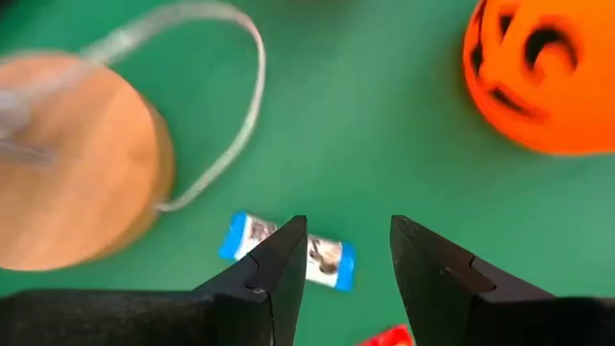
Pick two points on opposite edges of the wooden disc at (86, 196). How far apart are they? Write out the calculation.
Real size: about 11.3 cm
Opposite edges: (86, 79), (86, 260)
Size in pixels = 260 - 79 = 181 px
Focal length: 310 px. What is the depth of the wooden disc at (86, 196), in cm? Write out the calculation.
Distance from the camera = focal length * real size / size in pixels = 310 * 11.3 / 181 = 19.4 cm
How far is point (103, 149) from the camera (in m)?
0.192
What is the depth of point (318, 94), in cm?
24.5
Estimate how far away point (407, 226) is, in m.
0.094
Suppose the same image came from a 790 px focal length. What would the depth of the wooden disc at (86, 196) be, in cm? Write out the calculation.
Distance from the camera = focal length * real size / size in pixels = 790 * 11.3 / 181 = 49.3 cm
